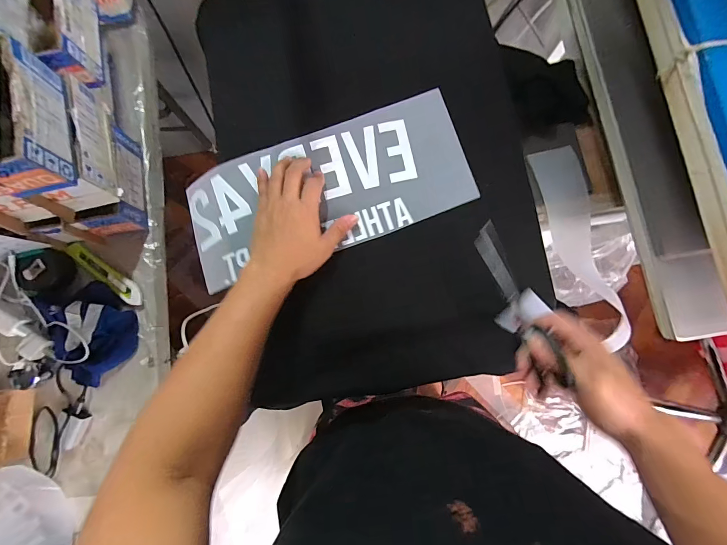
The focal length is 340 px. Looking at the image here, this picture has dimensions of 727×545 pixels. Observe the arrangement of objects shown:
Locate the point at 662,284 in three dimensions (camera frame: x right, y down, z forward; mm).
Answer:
(395, 16, 456)

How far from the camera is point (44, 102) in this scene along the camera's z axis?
0.403m

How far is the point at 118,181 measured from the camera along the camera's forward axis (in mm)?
516

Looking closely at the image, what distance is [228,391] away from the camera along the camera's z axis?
31.2cm

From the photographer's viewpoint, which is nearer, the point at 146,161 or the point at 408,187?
the point at 408,187

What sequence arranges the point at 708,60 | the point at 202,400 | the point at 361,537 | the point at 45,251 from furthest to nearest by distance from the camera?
the point at 45,251 → the point at 708,60 → the point at 202,400 → the point at 361,537

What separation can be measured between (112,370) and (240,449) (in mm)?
268

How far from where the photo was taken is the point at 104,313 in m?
0.542

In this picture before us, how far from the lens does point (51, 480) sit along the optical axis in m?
0.523

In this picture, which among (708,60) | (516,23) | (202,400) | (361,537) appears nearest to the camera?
(361,537)

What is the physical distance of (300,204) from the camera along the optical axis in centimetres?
40.7

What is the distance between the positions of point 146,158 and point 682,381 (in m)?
1.853

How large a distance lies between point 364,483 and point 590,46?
25.68 inches

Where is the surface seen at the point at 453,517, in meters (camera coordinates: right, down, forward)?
(0.062, 0.167, 0.235)

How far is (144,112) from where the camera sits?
62.9cm

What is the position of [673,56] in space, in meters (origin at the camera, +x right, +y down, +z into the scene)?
(0.340, -0.237, 0.378)

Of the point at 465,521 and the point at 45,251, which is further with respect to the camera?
the point at 45,251

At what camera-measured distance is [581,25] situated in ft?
1.706

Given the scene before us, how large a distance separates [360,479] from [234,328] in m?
0.183

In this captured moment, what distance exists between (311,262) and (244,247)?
10.2 centimetres

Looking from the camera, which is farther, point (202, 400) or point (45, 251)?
point (45, 251)

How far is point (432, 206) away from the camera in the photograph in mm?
445

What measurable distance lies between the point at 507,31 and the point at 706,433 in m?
1.497
